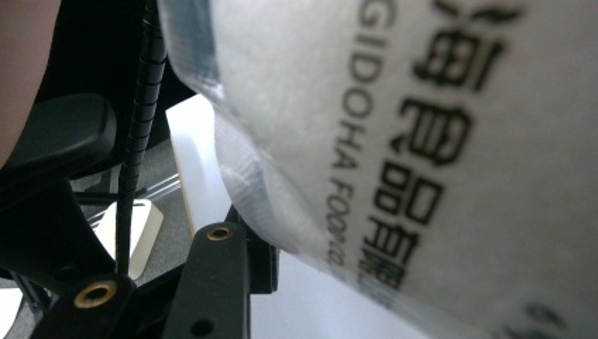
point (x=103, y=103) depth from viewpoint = 0.243 m.
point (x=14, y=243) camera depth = 0.258 m.
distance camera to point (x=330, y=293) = 0.193 m.
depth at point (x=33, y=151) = 0.205 m.
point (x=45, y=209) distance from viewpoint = 0.258 m.
